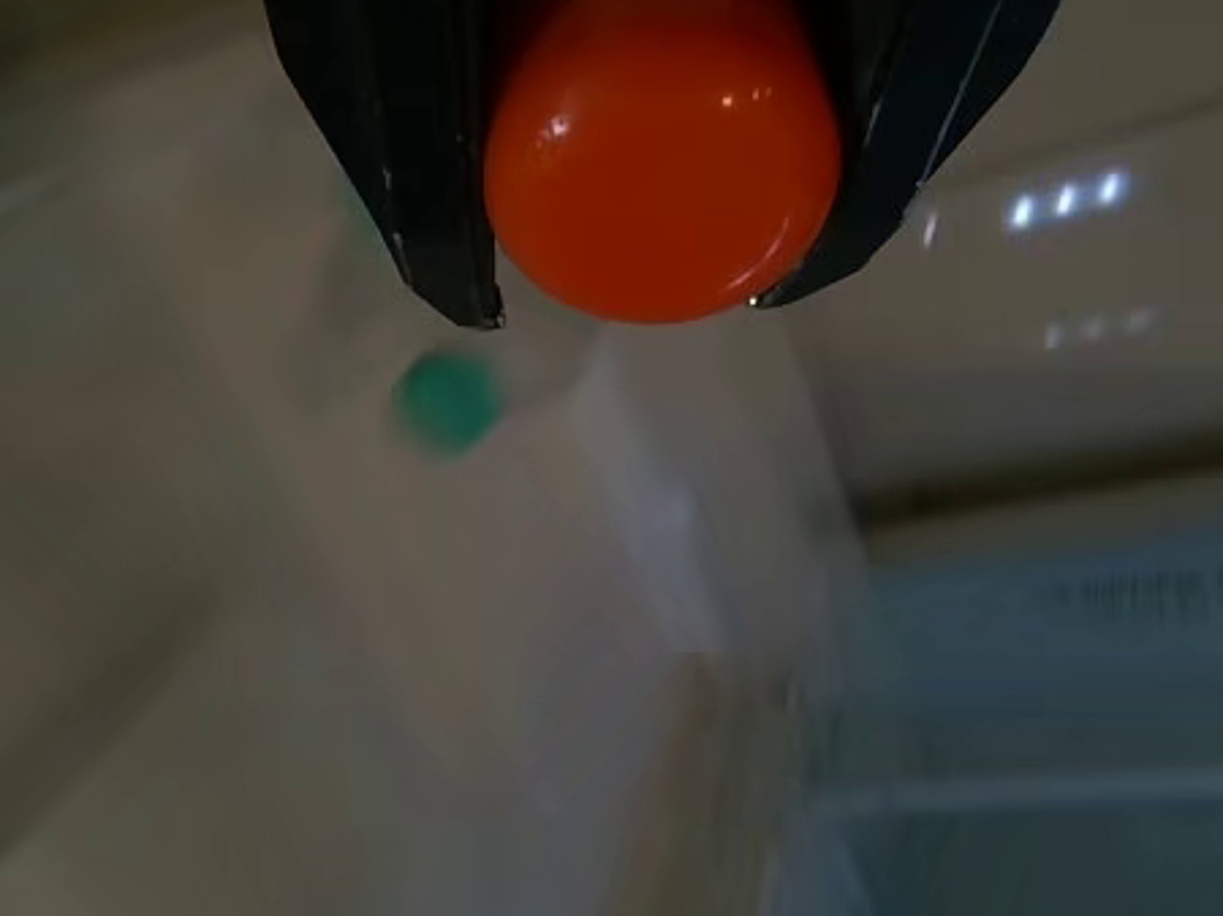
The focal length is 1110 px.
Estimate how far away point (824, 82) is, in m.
0.076
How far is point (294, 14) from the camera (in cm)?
7.1
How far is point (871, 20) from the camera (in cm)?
7.2
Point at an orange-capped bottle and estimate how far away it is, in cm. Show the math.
Pixel: (664, 150)
Edges: (498, 53), (813, 53)
Size in the image = 813 − 498 = 315 px
True size ≈ 2.1 cm
Distance = focal length × true size ÷ size in the image = 1110 × 2.1 ÷ 315 = 7.4 cm
